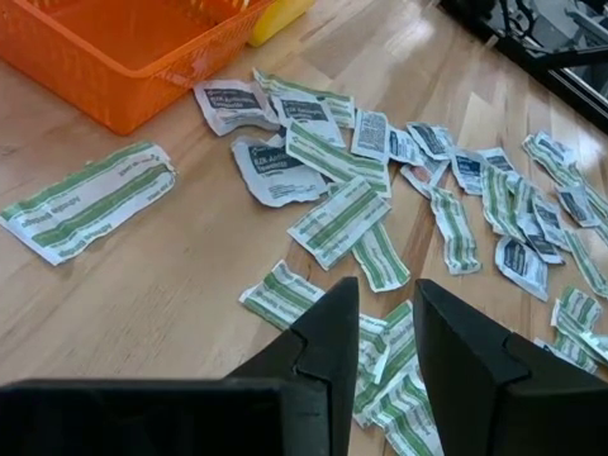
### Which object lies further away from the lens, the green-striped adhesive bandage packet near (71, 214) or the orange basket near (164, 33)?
orange basket

